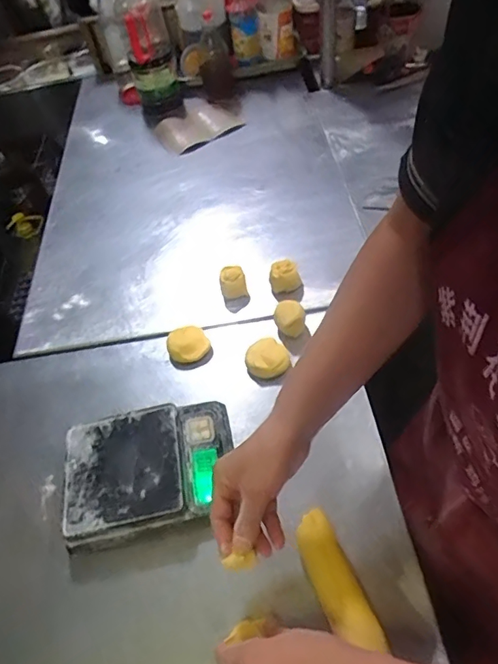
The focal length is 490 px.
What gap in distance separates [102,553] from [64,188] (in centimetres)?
72.8

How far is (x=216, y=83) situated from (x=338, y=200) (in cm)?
47.0

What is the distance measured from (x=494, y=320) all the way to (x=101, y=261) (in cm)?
71.0

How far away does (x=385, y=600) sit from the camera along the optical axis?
0.498 m

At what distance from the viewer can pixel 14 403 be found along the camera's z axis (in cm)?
69.6

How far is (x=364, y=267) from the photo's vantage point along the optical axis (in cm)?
46.0

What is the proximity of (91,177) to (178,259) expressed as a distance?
325 millimetres

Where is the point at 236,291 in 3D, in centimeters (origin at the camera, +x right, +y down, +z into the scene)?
(-1.9, -6.4, 77.0)

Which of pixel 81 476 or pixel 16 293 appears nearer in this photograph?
pixel 81 476

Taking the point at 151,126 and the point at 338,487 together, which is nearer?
the point at 338,487

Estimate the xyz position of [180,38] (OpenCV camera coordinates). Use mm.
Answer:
(-178, -765, 1278)

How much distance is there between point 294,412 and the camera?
453mm

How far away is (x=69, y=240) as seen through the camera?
0.916 meters

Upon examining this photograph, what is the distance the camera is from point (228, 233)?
88.7cm

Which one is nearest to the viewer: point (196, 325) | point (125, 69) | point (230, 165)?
point (196, 325)

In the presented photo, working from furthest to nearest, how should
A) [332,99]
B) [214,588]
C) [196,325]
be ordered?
[332,99]
[196,325]
[214,588]

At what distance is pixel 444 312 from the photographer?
34.4cm

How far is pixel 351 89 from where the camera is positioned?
3.698 ft

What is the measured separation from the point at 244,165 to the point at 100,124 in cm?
41.3

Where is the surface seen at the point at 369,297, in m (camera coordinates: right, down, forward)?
(0.111, -0.032, 0.452)

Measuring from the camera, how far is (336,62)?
46.00 inches

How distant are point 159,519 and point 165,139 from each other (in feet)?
2.751

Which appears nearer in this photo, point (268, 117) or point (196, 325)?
point (196, 325)
